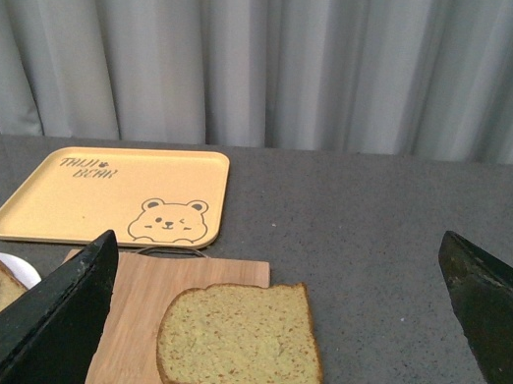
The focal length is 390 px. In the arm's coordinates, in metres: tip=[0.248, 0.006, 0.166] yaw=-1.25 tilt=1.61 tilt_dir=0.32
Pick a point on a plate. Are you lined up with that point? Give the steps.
Plate: at (23, 270)
Going straight down, the gripper lands: below the picture
Gap right in the picture ≈ -0.247 m
Gap up in the picture ≈ 0.236 m
Picture right, in the arm's axes = (cos(yaw), sin(yaw)) = (cos(-1.25), sin(-1.25)) = (0.315, -0.949)
Picture up, in the arm's axes = (-sin(yaw), cos(yaw)) = (0.949, 0.315)
Move = gap right * picture right + gap up * picture up = -0.247 * (0.315, -0.949) + 0.236 * (0.949, 0.315) = (0.146, 0.309) m
Target = tip + move = (0.248, 0.006) + (0.146, 0.309) = (0.394, 0.315) m
Length of the move = sqrt(0.146^2 + 0.309^2) = 0.342 m
Lined up (within 0.02 m)? 0.342 >= 0.02, so no
